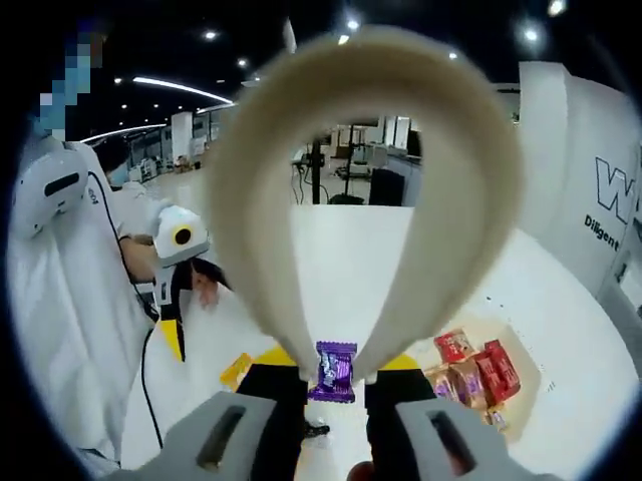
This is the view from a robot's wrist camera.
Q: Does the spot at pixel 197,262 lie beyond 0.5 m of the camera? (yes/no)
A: No
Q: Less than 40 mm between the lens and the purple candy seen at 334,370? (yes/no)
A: No
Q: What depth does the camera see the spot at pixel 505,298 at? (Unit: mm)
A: 325 mm
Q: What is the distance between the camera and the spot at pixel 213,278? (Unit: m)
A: 0.280 m
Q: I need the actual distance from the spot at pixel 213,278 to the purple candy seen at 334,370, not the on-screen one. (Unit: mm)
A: 253 mm
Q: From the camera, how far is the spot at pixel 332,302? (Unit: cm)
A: 31.9 cm
